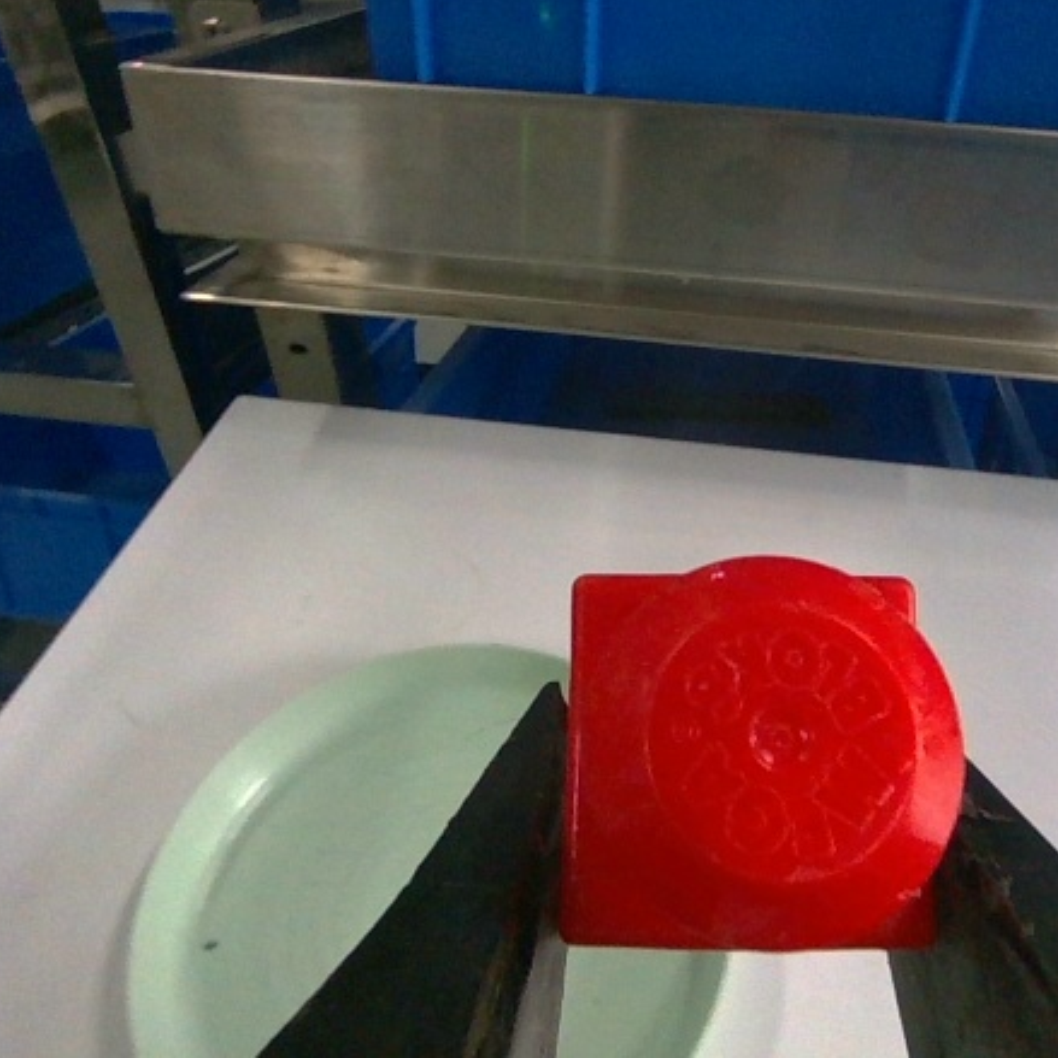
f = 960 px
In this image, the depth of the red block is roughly 2.9 inches.
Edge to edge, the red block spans 1.2 inches.
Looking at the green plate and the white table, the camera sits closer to the green plate.
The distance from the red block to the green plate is 11.4 inches.
